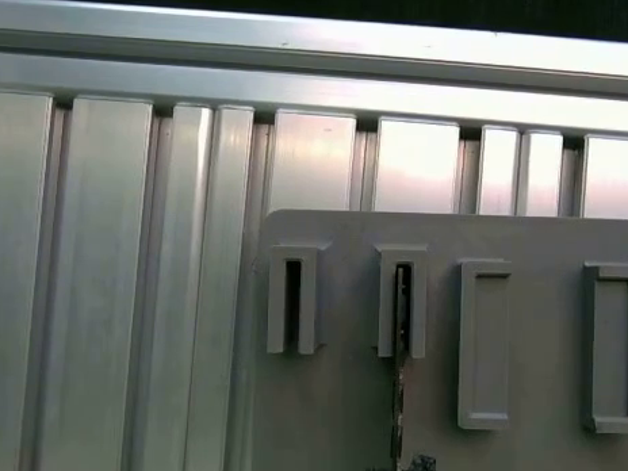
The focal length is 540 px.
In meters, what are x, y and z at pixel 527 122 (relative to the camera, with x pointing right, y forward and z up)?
(0.081, 0.200, 0.043)

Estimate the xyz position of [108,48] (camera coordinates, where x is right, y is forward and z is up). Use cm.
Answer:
(-7.9, 21.6, 7.2)

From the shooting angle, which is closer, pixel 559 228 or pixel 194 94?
pixel 559 228

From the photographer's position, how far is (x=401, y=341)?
0.561 ft

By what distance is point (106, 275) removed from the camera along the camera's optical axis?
0.210 m

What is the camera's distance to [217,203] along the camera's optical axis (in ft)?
0.686

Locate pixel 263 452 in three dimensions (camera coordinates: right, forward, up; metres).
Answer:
(-0.019, 0.196, -0.080)

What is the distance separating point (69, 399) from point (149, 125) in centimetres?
10.9

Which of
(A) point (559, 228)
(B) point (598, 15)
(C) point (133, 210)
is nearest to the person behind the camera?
(A) point (559, 228)

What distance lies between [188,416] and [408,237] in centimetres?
10.7

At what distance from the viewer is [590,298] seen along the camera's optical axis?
0.181 m

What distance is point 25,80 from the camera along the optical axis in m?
0.218

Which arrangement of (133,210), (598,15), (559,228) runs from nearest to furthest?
(559,228) → (133,210) → (598,15)

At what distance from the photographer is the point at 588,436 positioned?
0.184m

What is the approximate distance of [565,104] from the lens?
199 millimetres

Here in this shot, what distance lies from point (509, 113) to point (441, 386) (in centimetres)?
10.6

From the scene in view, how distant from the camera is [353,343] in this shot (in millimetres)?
195

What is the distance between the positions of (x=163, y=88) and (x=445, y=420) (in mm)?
164

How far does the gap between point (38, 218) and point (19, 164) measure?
22 millimetres

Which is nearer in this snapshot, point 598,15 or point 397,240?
point 397,240

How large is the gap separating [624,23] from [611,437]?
0.980m

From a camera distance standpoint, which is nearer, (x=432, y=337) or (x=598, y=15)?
(x=432, y=337)

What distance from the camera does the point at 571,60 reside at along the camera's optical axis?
19.9cm
